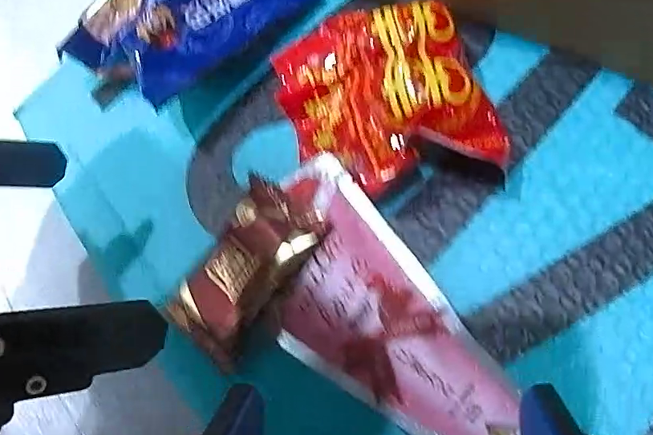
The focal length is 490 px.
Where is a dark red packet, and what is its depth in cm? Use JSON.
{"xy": [243, 277], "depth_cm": 17.4}
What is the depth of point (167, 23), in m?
0.192
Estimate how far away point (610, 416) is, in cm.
15.0
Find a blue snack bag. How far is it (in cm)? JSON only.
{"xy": [187, 21], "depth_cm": 19.9}
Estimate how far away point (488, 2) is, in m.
0.189
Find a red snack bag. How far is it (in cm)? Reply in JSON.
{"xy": [387, 92], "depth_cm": 16.7}
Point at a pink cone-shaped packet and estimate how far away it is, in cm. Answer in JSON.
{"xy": [395, 340], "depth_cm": 15.9}
